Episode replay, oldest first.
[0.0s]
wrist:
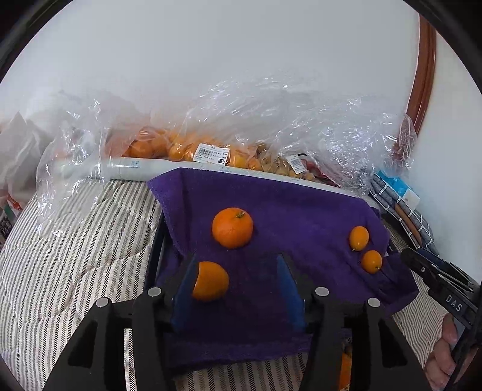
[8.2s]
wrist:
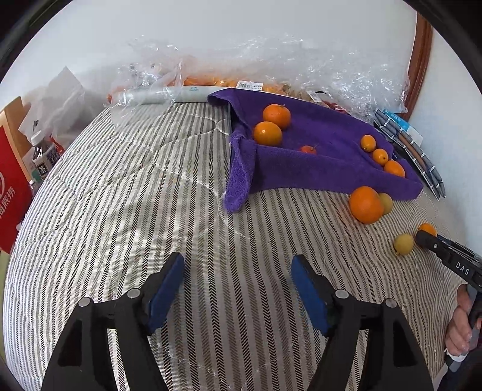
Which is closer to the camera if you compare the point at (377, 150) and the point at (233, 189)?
The point at (233, 189)
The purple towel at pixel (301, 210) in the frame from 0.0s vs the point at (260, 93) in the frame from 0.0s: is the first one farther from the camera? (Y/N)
N
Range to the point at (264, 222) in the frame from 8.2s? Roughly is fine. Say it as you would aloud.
Fifteen centimetres
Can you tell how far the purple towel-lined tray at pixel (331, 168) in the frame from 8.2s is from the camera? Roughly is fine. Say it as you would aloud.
Seventeen centimetres
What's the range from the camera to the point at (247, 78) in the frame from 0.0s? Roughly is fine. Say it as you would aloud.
Thirty centimetres
